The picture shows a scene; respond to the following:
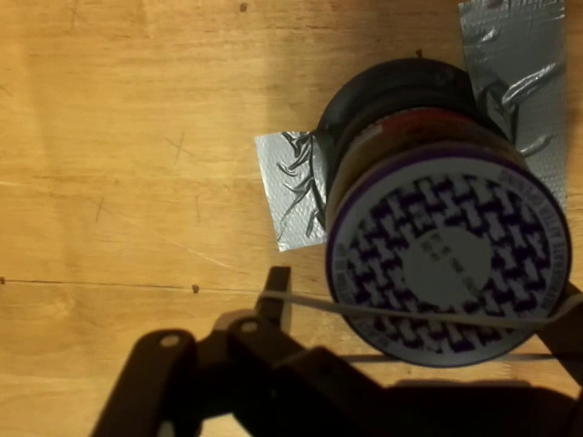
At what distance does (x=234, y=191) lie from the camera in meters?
0.27

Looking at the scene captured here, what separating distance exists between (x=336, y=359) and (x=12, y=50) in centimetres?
26.4

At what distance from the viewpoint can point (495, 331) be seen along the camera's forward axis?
0.12 metres

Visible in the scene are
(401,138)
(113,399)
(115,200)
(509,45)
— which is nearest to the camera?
(113,399)

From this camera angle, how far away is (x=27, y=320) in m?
0.33

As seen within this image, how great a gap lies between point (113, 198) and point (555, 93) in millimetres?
258

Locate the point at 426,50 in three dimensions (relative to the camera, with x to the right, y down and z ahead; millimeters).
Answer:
(70, -86, 225)

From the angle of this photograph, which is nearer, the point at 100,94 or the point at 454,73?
the point at 454,73

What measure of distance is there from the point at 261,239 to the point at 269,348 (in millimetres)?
173

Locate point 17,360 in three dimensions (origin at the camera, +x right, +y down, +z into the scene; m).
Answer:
(-0.199, 0.104, 0.343)

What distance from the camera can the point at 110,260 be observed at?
30.0cm

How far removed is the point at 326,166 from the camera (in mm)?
252

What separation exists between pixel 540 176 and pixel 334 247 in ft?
0.56

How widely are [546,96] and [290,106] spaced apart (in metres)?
0.14

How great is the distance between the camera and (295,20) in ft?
0.76

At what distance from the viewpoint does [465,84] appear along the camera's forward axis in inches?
8.83

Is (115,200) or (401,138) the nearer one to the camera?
(401,138)

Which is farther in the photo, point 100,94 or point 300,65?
point 100,94

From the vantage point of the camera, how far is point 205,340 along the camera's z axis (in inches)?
4.73

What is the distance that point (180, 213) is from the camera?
0.920ft

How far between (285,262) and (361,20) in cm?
14.5

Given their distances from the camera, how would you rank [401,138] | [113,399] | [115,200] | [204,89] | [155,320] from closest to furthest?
[113,399] → [401,138] → [204,89] → [115,200] → [155,320]

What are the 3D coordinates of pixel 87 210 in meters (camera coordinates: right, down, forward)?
(-0.126, -0.005, 0.290)
